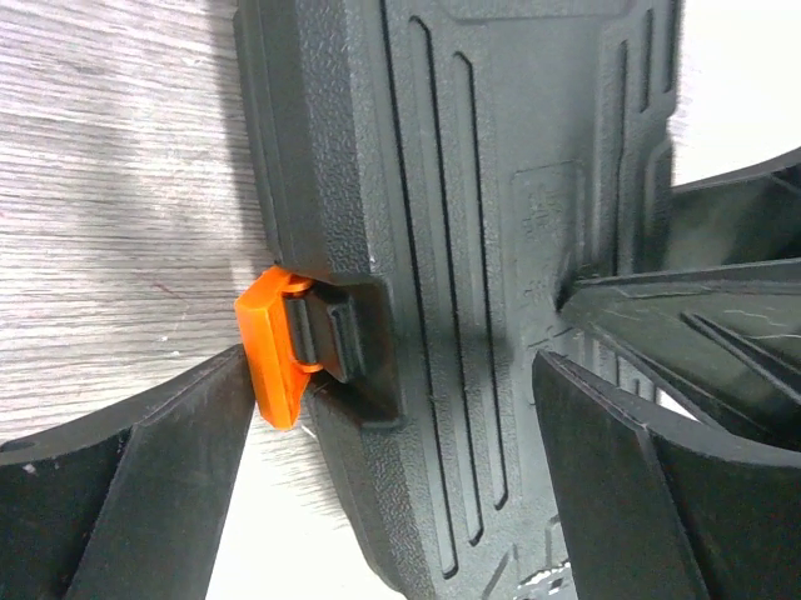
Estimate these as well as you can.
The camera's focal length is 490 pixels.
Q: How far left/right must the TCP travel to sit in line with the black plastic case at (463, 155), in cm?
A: 1.9 cm right
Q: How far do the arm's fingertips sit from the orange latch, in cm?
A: 3.5 cm
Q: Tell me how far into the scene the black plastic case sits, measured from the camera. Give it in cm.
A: 13.2 cm
